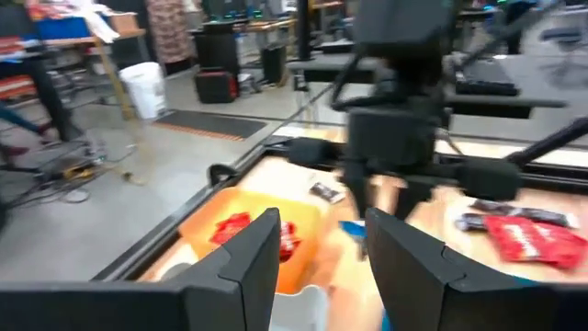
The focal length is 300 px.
Which of the spot at x=73, y=278 and the spot at x=13, y=183 is at the front, depth-wise? -> spot at x=73, y=278
depth check: the spot at x=13, y=128 vs the spot at x=84, y=96, which is farther -> spot at x=84, y=96
what depth is the spot at x=126, y=154 at
(Unit: centimeters) Round it. -> 302
Give me the range from the camera to the spot at x=466, y=176. (Unit: centimeters) Round it. -> 22
Estimate the distance from the camera to the spot at x=458, y=248. (Unit: centimeters) Round it. -> 44
How far from the spot at x=13, y=183 is the spot at x=84, y=96? (Unit: centimeters) Round it. -> 223
